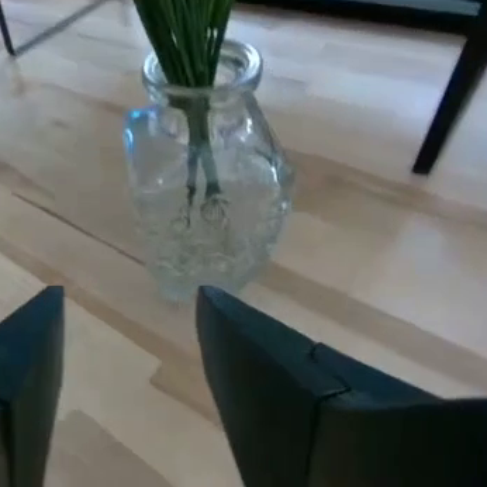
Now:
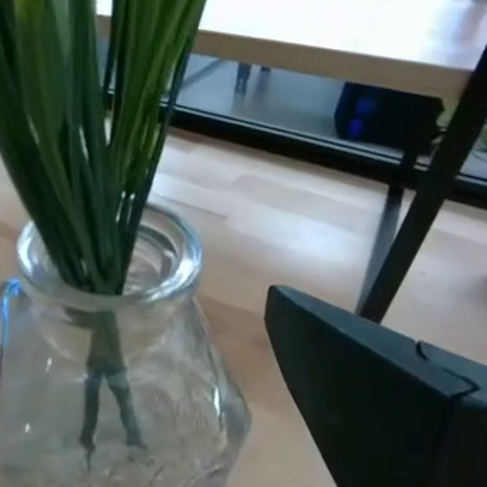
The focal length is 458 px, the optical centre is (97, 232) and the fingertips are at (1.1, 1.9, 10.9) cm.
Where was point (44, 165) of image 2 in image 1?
[161, 6]
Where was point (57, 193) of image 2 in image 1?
[169, 27]
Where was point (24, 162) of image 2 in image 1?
[147, 7]
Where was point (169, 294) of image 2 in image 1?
[240, 85]
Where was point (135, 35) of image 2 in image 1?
out of view
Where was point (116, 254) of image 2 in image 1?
[205, 69]
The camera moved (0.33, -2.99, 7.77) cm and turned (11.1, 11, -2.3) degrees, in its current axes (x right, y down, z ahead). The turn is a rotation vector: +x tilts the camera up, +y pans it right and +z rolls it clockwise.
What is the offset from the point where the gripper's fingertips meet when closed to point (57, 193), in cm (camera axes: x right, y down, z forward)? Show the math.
Match in image 1: (169, 27)
Lens distortion: small
Corrected for the turn = (169, 27) rotated by (-11.1, -11, 2.3) degrees = (84, 129)
Disparity in y = 129 - 193 = -64 px
Pixels from centre = 129 - 232 = -103 px
Depth = (focal length · move down - pixels from centre · move ahead) / disparity = (458 · (-2.99) - (-103) · 7.77) / (-64) = (-1369.42 - (-800.31)) / (-64) = -569.11 / (-64) = 8.9 cm
Right of the camera = (x - centre x) · depth / focal length = (57 - 97) · 8.9 / 458 = -0.8 cm
Down from the camera = (y - centre y) · depth / focal length = (193 - 232) · 8.9 / 458 = -0.8 cm
From the fingertips = (right, down, depth) - fingertips = (-0.8, -0.8, 8.9) - (1.1, 1.9, 10.9) = (-1.9, -2.7, -2.0) cm
Between the fingers? no
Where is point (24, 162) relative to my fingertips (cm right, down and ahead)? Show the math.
Match in image 1: (147, 7)
Lens distortion: small
Corrected for the turn = (147, 7) rotated by (-11.1, -11, 2.3) degrees = (65, 110)
Disparity in y = 110 - 162 = -52 px
Pixels from centre = 110 - 232 = -122 px
Depth = (focal length · move down - pixels from centre · move ahead) / disparity = (458 · (-2.99) - (-122) · 7.77) / (-52) = (-1369.42 - (-947.94)) / (-52) = -421.48 / (-52) = 8.1 cm
Right of the camera = (x - centre x) · depth / focal length = (24 - 97) · 8.1 / 458 = -1.3 cm
Down from the camera = (y - centre y) · depth / focal length = (162 - 232) · 8.1 / 458 = -1.2 cm
From the fingertips = (right, down, depth) - fingertips = (-1.3, -1.2, 8.1) - (1.1, 1.9, 10.9) = (-2.4, -3.1, -2.8) cm
Between the fingers? no
